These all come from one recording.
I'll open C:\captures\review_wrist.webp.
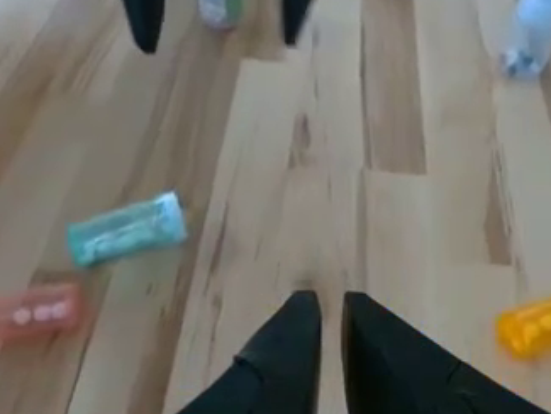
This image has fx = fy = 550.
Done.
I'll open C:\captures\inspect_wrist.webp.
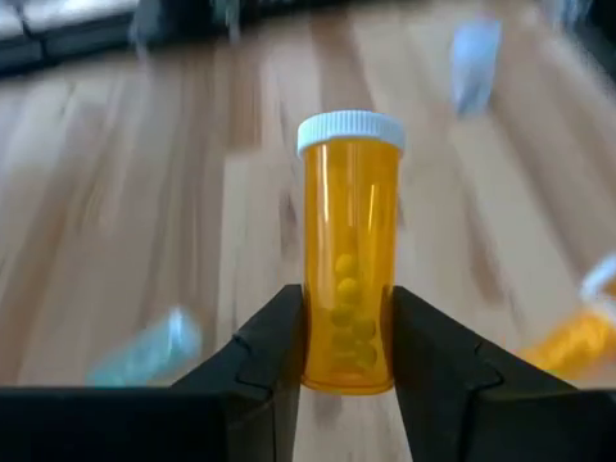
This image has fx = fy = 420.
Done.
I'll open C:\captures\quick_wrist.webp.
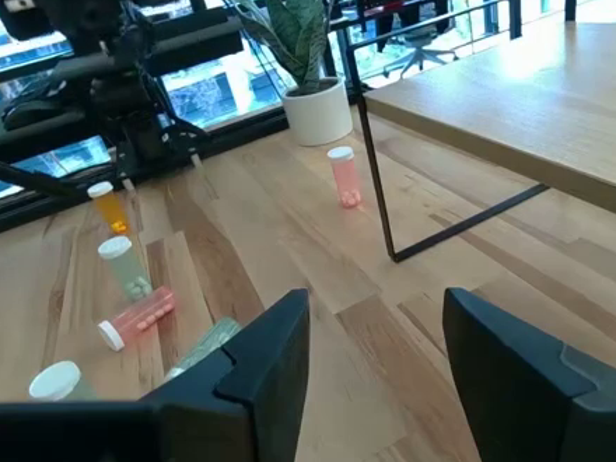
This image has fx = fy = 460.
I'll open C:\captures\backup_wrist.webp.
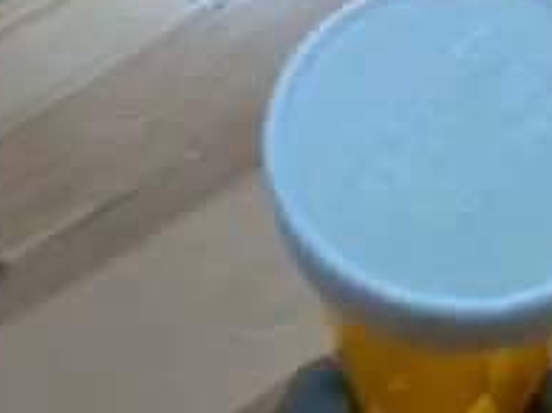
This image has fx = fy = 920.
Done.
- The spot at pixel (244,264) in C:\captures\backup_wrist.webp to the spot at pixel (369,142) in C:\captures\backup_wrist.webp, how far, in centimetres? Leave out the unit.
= 7.4
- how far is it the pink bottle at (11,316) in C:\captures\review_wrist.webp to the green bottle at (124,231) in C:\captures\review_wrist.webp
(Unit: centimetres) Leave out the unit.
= 6.9
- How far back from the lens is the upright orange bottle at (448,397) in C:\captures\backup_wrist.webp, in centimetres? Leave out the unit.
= 8.8
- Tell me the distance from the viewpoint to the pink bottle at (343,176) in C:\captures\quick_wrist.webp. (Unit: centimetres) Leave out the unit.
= 48.0
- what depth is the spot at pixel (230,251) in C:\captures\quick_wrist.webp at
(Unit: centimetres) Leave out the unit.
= 47.5
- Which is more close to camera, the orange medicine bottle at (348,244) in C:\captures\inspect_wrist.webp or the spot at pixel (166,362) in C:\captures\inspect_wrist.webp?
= orange medicine bottle at (348,244) in C:\captures\inspect_wrist.webp
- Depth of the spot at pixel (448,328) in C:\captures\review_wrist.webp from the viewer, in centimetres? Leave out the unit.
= 27.8
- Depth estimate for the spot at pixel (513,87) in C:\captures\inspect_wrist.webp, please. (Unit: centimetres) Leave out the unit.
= 34.3
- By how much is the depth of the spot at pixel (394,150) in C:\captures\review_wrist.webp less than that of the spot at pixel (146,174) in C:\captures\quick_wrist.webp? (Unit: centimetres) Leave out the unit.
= 36.0
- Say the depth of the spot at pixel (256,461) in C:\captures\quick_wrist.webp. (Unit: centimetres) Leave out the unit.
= 6.3
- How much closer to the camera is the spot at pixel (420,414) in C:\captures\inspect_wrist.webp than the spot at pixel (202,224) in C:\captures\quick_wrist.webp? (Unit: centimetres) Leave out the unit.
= 46.4
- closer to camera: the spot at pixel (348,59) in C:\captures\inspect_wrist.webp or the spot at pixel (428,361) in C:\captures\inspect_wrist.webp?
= spot at pixel (428,361) in C:\captures\inspect_wrist.webp
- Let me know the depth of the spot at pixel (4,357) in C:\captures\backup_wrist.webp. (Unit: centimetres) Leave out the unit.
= 13.6
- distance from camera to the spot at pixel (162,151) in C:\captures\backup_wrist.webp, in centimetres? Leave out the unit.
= 14.9
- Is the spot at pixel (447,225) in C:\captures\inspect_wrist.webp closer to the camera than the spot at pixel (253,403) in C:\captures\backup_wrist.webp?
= no
